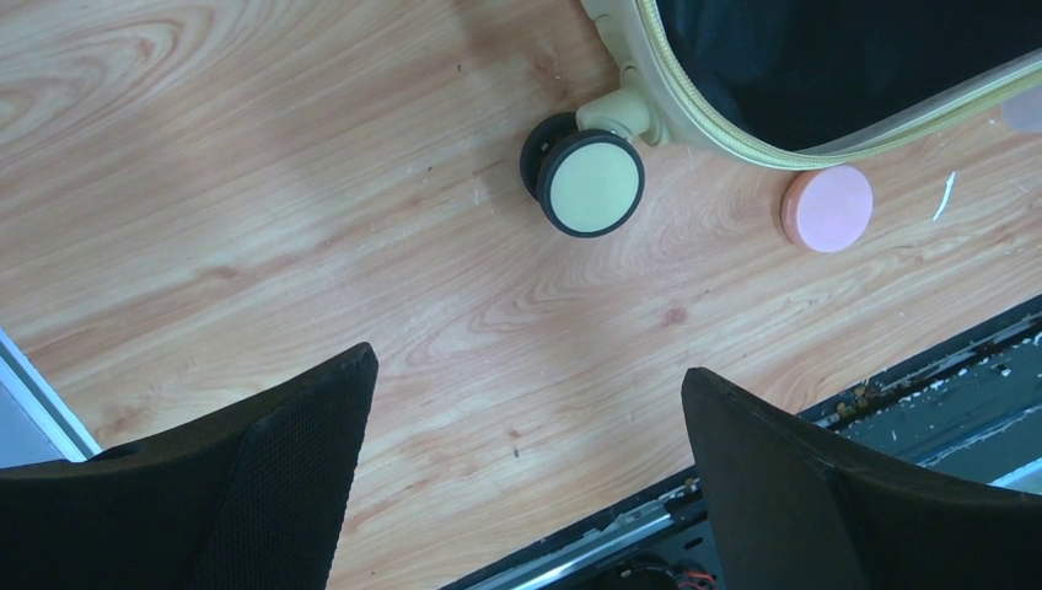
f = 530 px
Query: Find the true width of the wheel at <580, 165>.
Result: Around 6.9 cm, I'd say.
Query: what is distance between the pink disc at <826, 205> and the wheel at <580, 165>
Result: Just about 17.7 cm.
